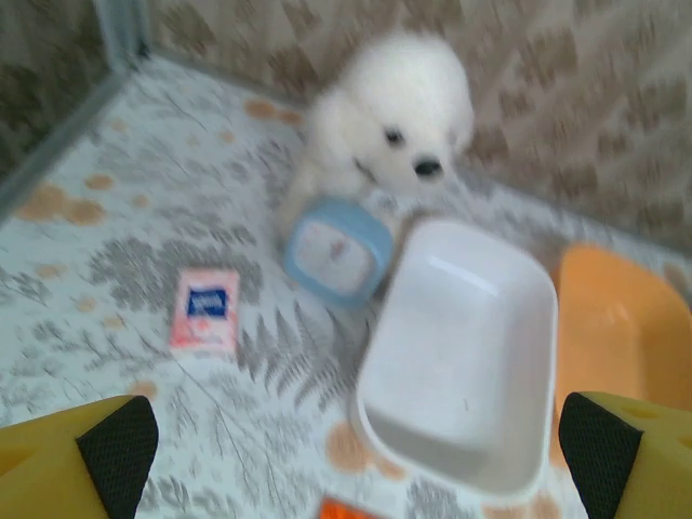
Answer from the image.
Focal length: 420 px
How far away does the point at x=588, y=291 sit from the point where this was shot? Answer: 0.507 m
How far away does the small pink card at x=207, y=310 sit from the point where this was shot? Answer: 0.354 m
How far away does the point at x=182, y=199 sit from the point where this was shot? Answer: 0.436 m
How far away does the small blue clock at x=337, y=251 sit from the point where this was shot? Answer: 0.379 m
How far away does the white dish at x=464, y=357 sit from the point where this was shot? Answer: 0.425 m
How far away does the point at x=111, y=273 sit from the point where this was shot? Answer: 0.377 m
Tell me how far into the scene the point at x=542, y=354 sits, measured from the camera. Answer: 0.388 m
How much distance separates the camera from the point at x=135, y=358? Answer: 0.347 m
